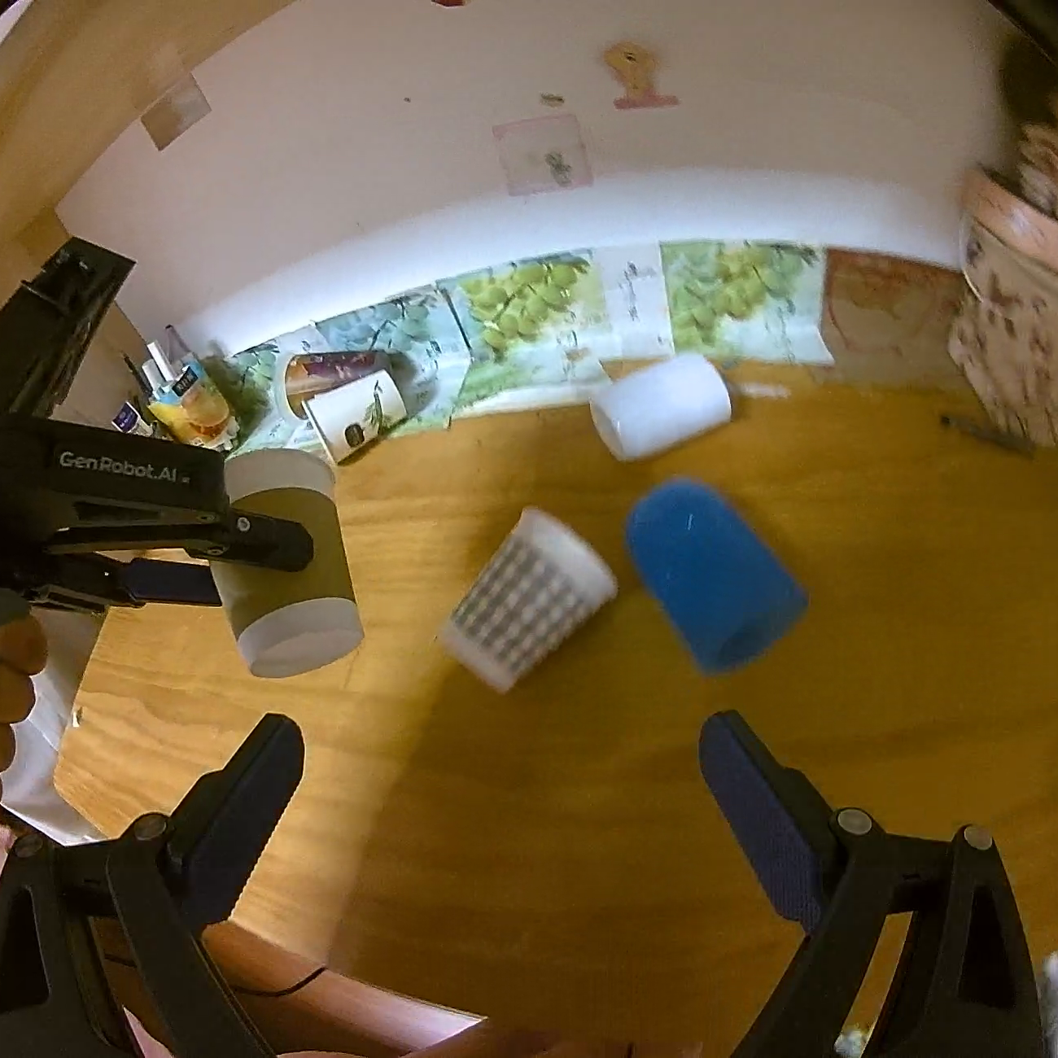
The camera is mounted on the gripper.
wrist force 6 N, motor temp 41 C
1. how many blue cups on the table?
one
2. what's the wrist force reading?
6 N
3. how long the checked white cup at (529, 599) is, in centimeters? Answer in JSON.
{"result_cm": 9.1}
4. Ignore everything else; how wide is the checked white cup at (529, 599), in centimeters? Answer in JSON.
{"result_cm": 5.8}
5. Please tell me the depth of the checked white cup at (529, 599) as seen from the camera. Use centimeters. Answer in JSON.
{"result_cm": 26.0}
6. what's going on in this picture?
Several cups lie on a wooden table against a wall while a gripper on the left holds another cup and an open gripper is in the foreground.
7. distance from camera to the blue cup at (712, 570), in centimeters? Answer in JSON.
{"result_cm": 24.0}
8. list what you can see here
cups, wooden table, grippers, pens, flowerpot, pictures along the wall
